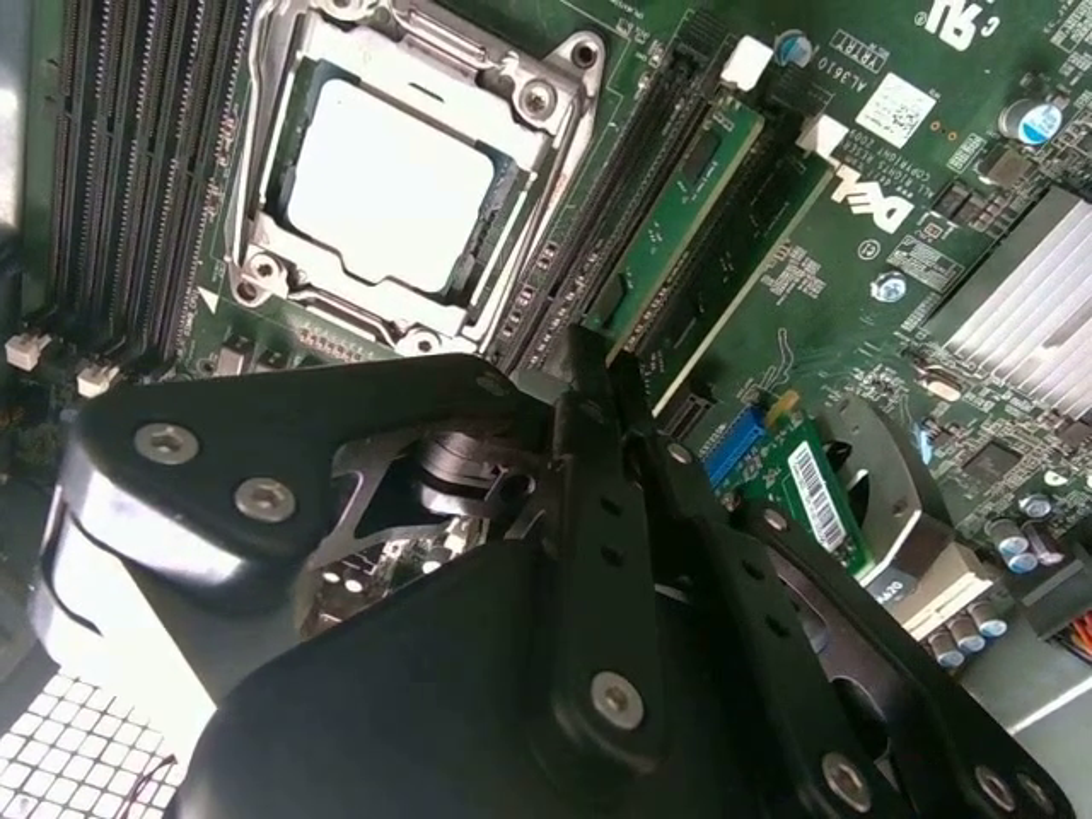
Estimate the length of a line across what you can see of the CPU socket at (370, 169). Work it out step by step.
Physical span ≈ 7.8 cm
Edge pixels: (245, 148), (559, 203)
Span in the image = √((559 − 245)² + (203 − 148)²) = 319 px
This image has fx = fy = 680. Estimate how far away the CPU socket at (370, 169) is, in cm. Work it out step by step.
Depth = focal length × physical span ÷ span in the image = 680 × 7.8 ÷ 319 = 16.6 cm
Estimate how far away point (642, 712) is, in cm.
6.5
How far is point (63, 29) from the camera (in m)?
0.155
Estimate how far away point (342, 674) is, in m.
0.063
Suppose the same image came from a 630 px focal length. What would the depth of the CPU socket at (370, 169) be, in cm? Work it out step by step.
Depth = focal length × physical span ÷ span in the image = 630 × 7.8 ÷ 319 = 15.4 cm
